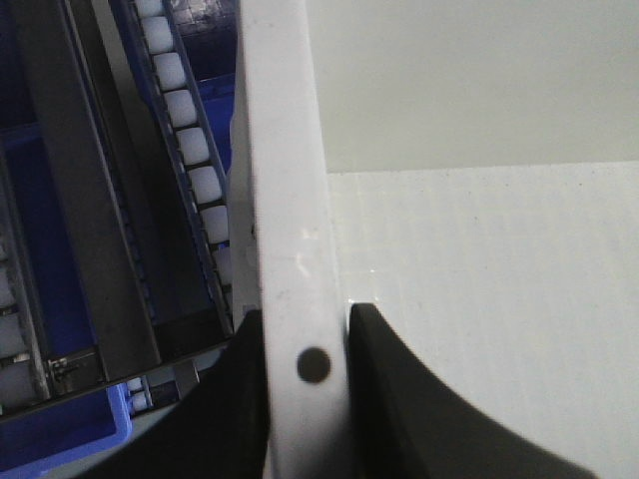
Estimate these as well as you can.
**Question:** What's the camera's distance to the point at <447, 313>? Answer in cm. Number only.
**Answer:** 31.3

**Question:** From this vantage point, how far off is the point at <349, 45>? Answer in cm. Number only.
**Answer:** 22.8

**Question:** How much distance separates the camera from the point at <594, 212>? Answer in cm. Number only.
**Answer:** 36.3

**Question:** Could you figure out which of the point at <554, 310> and the point at <521, 83> is farther away?
**Answer:** point at <554, 310>

**Question:** How far away from the viewer does the point at <579, 275> sit? Answer in cm. Number only.
**Answer:** 34.1

**Question:** Can you tell if the point at <363, 287> is more than 59 centimetres away from the camera? Answer yes or no.
**Answer:** No.

